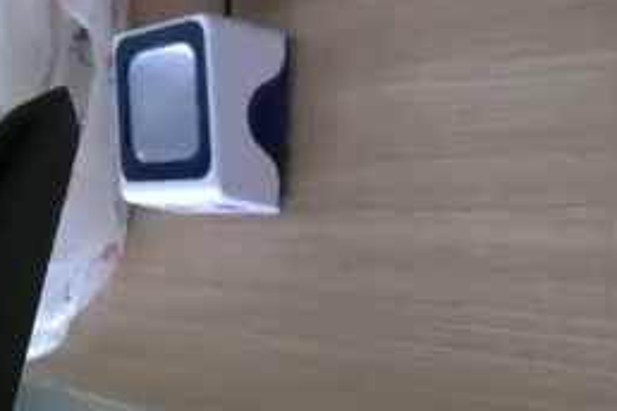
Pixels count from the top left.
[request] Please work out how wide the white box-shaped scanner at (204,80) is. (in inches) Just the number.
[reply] 4.4
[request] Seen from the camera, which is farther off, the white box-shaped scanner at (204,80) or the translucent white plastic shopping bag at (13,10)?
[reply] translucent white plastic shopping bag
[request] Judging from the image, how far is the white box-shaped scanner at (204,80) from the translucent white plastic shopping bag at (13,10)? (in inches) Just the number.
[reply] 11.9
